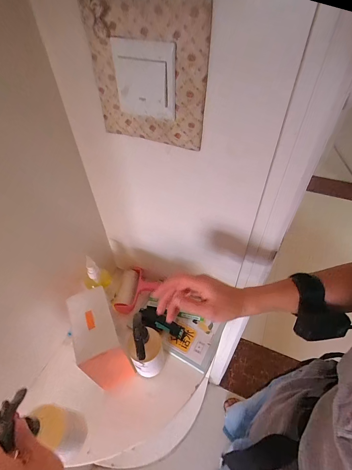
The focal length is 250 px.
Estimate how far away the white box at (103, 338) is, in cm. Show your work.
Edge pixels: (76, 293), (113, 389)
True size ≈ 20.1 cm
Size in the image = sqrt((113 - 76)^2 + (389 - 293)^2) = 103 px
Distance from the camera = focal length * true size / size in the image = 250 * 20.1 / 103 = 48.8 cm
